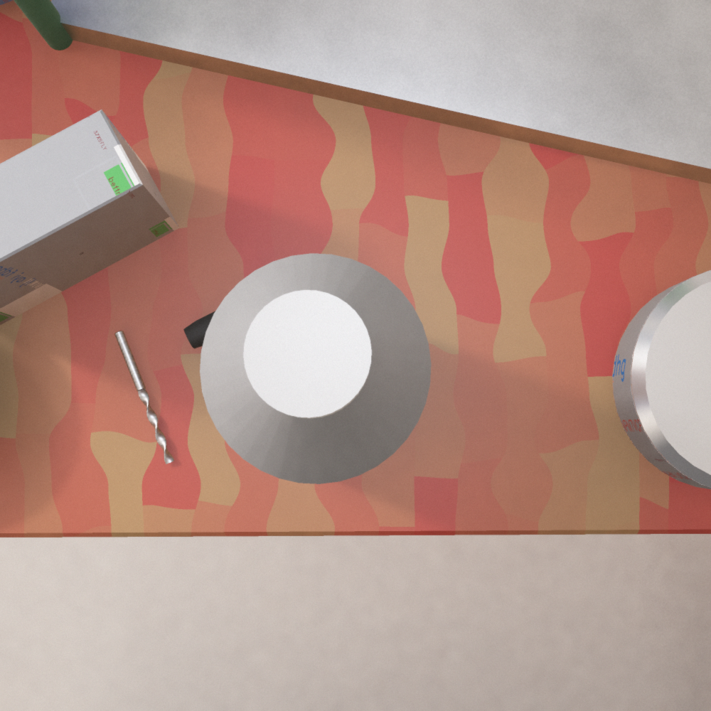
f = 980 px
Operator: Could you figure out which of the bottle near (315,368) and the point at (687,38) is farther away?
Robot: the point at (687,38)
Operator: Tell me how far into the scene the point at (99,223) sits, measured from the camera. Measure in mm.
Robot: 344 mm
Operator: Checking: how far is the point at (687,38) from the bottle near (315,368) (mm)?
Robot: 248 mm
